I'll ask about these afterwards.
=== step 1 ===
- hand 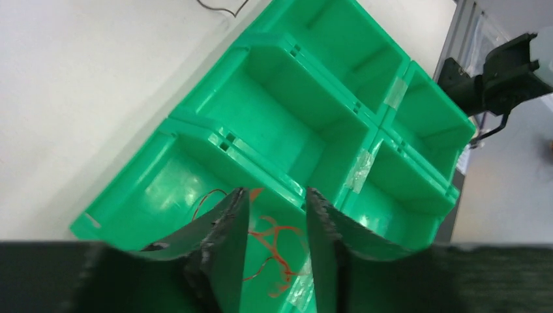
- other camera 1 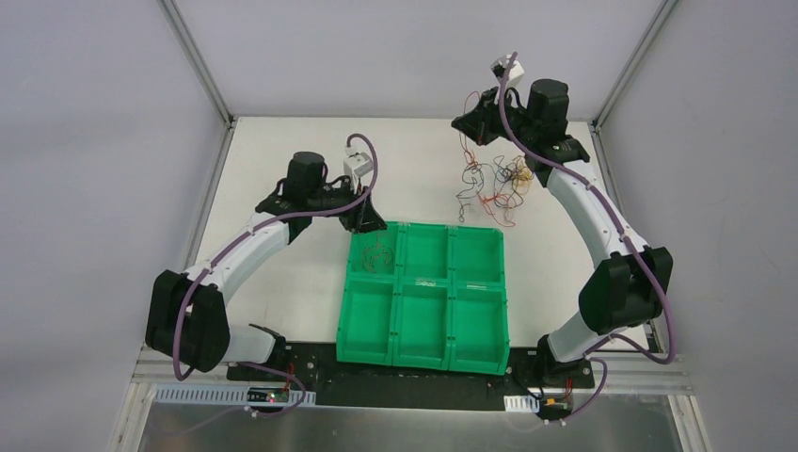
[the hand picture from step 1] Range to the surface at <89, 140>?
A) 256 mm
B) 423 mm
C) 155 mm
A)
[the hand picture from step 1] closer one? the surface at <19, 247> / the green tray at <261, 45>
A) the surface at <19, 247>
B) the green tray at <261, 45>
A)
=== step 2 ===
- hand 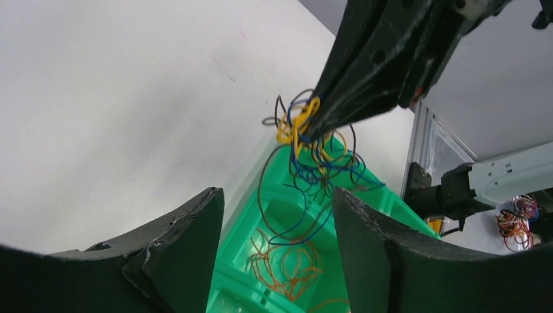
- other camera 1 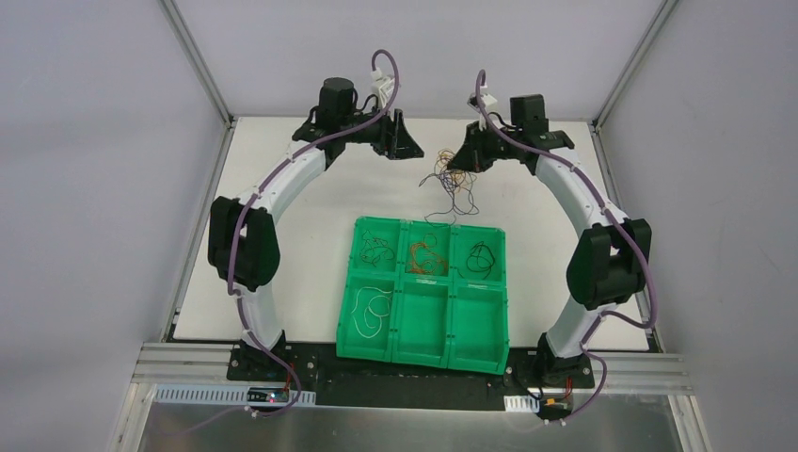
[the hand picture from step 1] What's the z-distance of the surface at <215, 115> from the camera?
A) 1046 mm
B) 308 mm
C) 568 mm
B)
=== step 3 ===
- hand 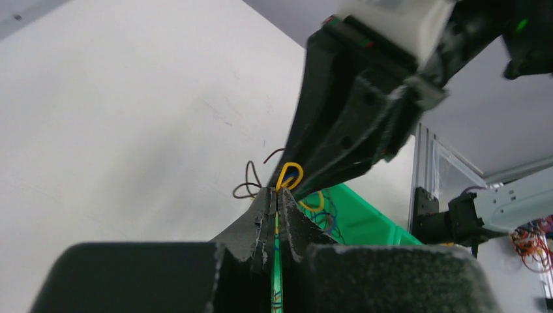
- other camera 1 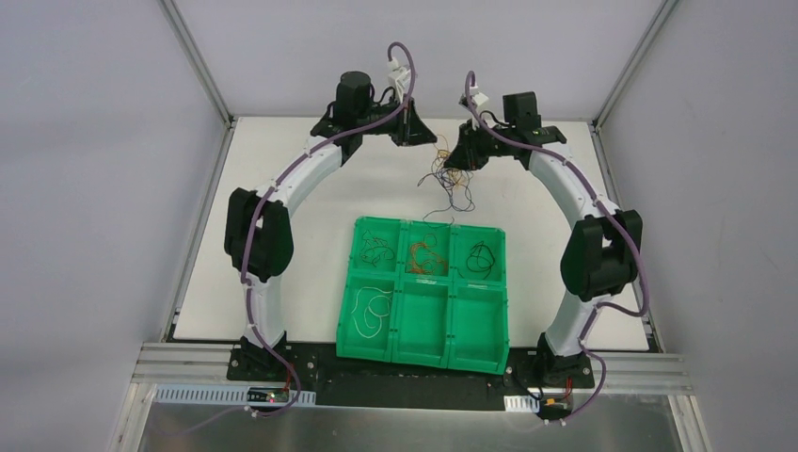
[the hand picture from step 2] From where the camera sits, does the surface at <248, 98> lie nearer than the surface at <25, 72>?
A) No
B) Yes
A)
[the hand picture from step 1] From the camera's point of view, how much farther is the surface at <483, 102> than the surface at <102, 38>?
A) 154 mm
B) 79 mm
A)
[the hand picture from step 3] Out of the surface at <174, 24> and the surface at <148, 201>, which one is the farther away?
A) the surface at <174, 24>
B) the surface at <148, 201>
A)
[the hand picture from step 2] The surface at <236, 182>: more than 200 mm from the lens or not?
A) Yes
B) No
A)
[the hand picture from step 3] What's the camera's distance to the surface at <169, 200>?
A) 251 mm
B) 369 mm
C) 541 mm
B)
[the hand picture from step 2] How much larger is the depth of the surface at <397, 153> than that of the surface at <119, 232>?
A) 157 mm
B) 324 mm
B)
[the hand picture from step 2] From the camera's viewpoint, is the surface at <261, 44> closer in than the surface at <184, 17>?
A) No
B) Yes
A)
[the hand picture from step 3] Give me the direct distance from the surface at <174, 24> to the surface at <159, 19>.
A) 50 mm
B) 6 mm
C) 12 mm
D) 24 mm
D)
